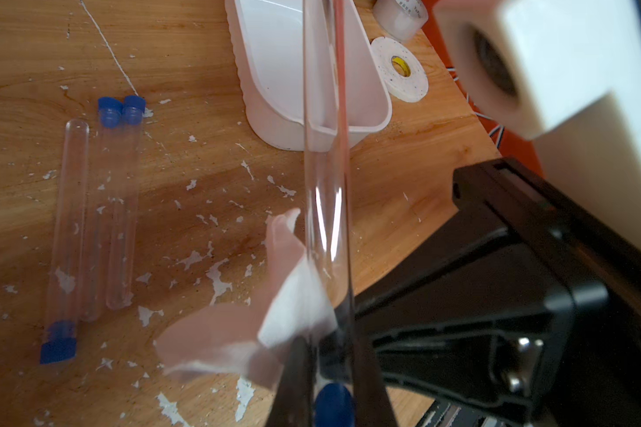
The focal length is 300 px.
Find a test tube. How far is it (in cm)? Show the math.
Pixel: (65, 268)
Endpoints: (57, 361), (82, 120)
Apparent size = √((82 − 57)² + (361 − 120)²) = 242 px
Physical size ≈ 16.1 cm
Distance = focal length × physical size ÷ apparent size = 300 × 16.1 ÷ 242 = 20.0 cm
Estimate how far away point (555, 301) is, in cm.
8.2
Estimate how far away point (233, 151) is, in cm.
29.4
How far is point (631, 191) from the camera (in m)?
0.074
